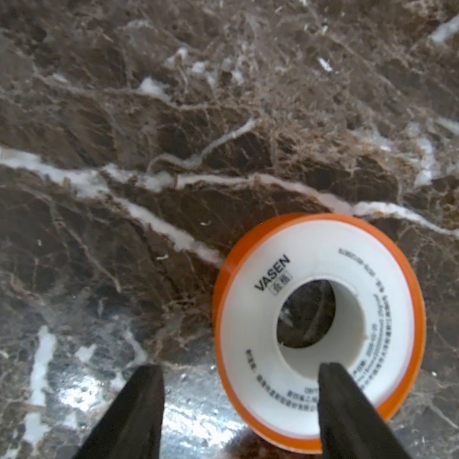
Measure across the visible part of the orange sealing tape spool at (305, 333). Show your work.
Physical span ≈ 7.3 cm
Edge pixels: (215, 333), (425, 333)
Span in pixels = 425 - 215 = 210 px
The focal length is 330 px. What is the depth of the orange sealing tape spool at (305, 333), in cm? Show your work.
Distance from the camera = focal length * physical span / span in pixels = 330 * 7.3 / 210 = 11.5 cm
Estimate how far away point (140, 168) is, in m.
0.12
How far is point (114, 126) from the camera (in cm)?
12.3
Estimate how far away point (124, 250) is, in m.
0.12
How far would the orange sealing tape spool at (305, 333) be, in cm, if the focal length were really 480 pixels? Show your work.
Distance from the camera = focal length * physical span / span in pixels = 480 * 7.3 / 210 = 16.7 cm
